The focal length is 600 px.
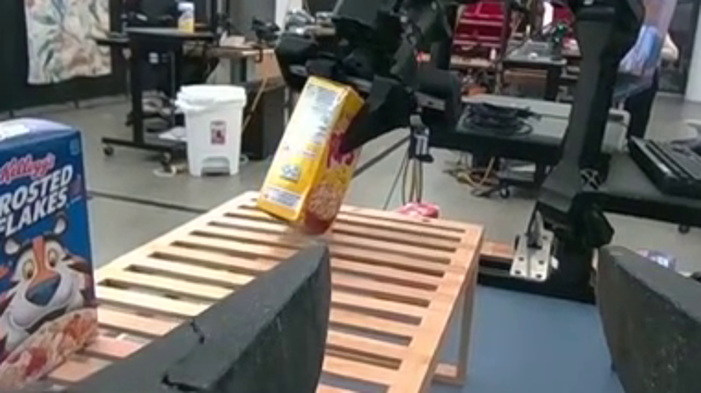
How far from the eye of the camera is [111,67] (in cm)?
615.8

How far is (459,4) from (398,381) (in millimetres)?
419

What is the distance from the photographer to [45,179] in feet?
1.009

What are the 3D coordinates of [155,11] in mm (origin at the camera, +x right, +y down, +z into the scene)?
(-1399, -1341, 4396)

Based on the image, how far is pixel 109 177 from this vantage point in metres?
4.081

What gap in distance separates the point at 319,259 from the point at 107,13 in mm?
6613

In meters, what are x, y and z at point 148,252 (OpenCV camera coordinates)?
(-0.155, 0.043, 0.482)

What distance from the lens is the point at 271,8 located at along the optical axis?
5.878m

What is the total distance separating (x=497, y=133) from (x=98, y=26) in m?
5.674

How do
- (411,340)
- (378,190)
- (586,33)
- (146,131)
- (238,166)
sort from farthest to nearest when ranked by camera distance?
(146,131) > (238,166) > (378,190) > (586,33) > (411,340)

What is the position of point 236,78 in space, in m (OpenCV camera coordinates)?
(-0.932, -0.988, 5.015)

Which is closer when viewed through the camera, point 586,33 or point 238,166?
point 586,33

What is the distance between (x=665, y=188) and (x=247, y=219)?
2.979 ft

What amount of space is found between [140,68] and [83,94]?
1.987 metres

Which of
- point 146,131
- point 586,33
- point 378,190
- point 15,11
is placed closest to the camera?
point 586,33

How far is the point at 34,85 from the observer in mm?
5615

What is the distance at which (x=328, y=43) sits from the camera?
1.820ft

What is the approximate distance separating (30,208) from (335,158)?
10.72 inches

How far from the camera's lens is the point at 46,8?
550.7 centimetres

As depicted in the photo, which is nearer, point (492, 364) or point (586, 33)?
point (492, 364)

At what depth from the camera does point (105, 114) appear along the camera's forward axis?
227.35 inches

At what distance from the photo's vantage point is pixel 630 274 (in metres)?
0.088

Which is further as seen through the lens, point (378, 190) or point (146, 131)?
point (146, 131)
